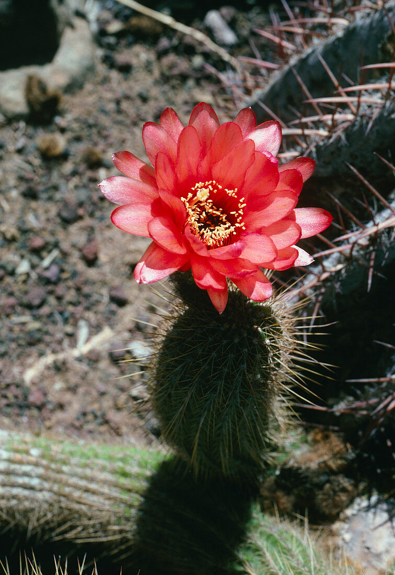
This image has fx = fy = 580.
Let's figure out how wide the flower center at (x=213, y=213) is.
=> Approximately 3 cm.
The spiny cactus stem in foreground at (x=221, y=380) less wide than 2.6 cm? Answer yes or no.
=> No.
